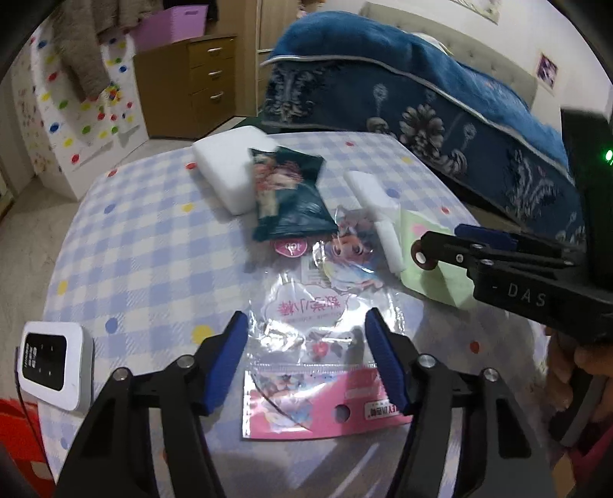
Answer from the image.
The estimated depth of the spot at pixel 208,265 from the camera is fourteen centimetres.
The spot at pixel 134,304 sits twelve centimetres from the camera.
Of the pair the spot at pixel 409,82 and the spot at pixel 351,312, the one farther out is the spot at pixel 409,82.
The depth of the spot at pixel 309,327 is thirteen centimetres.
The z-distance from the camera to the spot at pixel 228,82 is one hundred three centimetres.
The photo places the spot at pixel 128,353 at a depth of ten centimetres.
